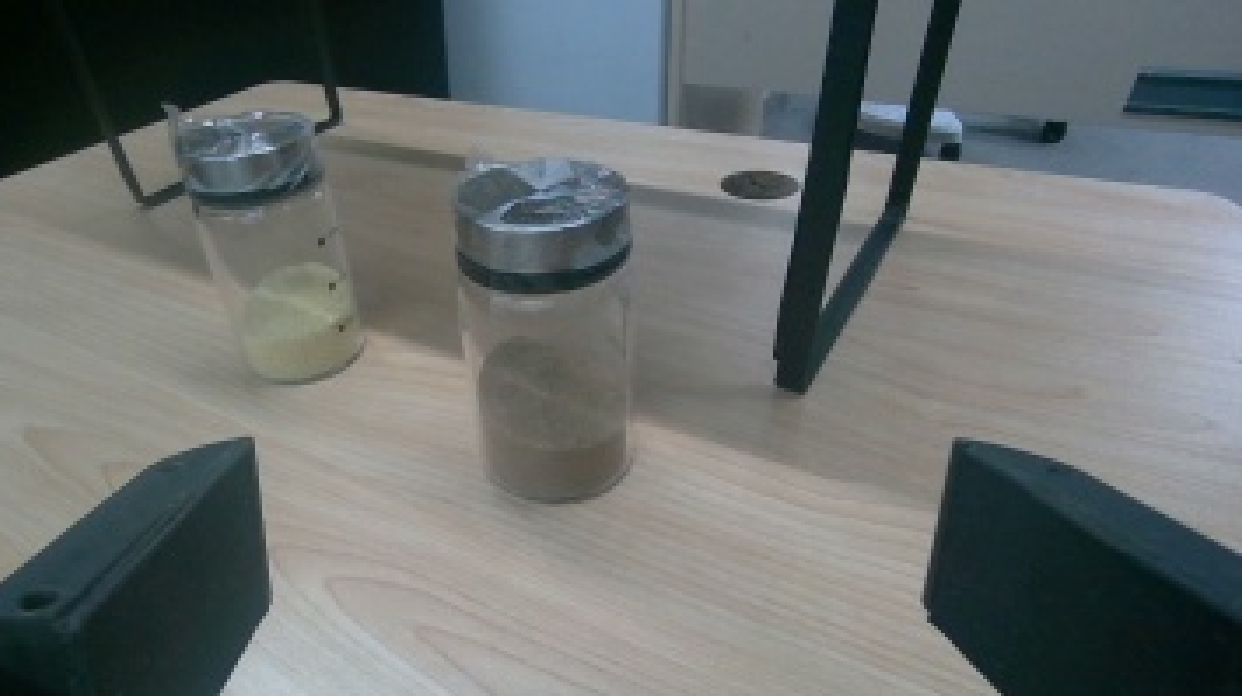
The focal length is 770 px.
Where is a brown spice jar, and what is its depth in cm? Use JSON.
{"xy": [544, 323], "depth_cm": 27.8}
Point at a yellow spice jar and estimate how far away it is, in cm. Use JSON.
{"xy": [274, 246], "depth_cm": 36.4}
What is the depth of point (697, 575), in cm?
29.2
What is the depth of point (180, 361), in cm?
45.2
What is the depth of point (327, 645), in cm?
28.1
